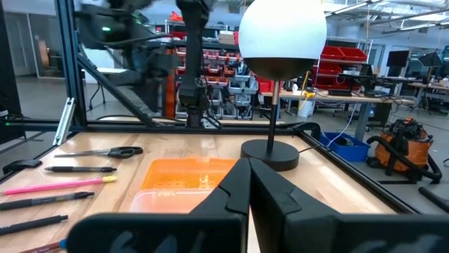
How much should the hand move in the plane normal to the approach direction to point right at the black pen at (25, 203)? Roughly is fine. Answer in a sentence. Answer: In the end effector's frame, pointing the fingers straight at the black pen at (25, 203) calls for a shift of 32 centimetres to the left and 18 centimetres down.
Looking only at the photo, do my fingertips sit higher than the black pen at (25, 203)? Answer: Yes.
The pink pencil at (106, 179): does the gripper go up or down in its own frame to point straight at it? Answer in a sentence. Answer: In the gripper's frame, pointing straight at the pink pencil at (106, 179) requires the gripper to move down.
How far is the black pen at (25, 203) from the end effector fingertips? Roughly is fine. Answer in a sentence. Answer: Measured from the fingertips, the black pen at (25, 203) is 42 centimetres away.
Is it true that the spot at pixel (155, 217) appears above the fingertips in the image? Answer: No.
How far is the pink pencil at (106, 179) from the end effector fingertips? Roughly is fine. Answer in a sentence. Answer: Measured from the fingertips, the pink pencil at (106, 179) is 41 centimetres away.
